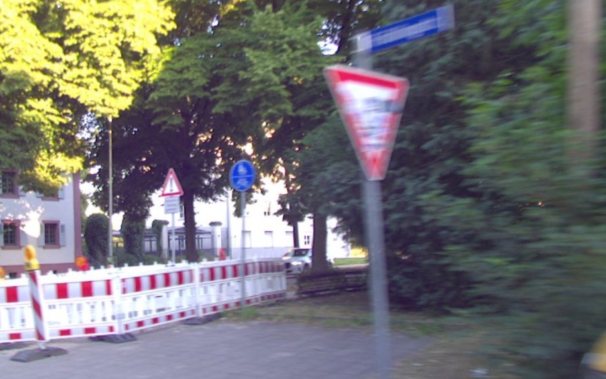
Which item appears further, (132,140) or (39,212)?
(39,212)

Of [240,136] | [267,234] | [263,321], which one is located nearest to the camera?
[263,321]

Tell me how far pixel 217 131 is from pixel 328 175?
19457 mm

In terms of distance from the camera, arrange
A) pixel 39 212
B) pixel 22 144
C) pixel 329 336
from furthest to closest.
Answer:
pixel 39 212
pixel 22 144
pixel 329 336

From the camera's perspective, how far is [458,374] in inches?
277

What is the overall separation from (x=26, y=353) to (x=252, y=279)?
18.7 ft

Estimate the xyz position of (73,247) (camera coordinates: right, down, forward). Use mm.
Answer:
(-14671, 3509, 40662)

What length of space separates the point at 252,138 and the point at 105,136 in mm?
7645

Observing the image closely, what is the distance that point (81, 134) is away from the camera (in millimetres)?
29926

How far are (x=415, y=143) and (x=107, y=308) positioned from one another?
266 inches

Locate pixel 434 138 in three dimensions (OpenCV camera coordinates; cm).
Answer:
(208, -77, 1153)

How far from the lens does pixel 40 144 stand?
24.2 metres

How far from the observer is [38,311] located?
8.95 m

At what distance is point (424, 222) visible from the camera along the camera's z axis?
36.4 feet

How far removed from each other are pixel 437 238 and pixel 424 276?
0.67 metres

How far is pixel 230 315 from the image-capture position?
1242 cm

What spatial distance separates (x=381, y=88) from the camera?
488 cm

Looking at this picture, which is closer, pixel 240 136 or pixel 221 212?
pixel 240 136

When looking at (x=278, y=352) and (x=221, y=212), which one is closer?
(x=278, y=352)

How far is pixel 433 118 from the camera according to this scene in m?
12.6

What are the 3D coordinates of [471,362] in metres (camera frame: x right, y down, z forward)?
(1.86, 1.89, 7.78)

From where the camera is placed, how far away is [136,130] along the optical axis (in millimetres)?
29766

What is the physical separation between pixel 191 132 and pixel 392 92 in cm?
2977
